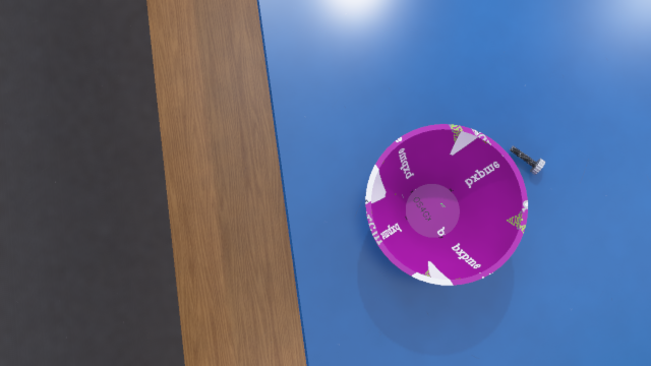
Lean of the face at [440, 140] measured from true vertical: 25°
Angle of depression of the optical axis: 81°
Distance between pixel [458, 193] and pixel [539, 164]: 2.8in
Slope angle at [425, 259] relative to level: 57°
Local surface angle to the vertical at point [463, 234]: 39°
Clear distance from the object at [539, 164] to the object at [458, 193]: 1.7in
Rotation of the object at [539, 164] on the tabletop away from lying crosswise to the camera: 37°
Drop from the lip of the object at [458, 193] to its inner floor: 2.2in
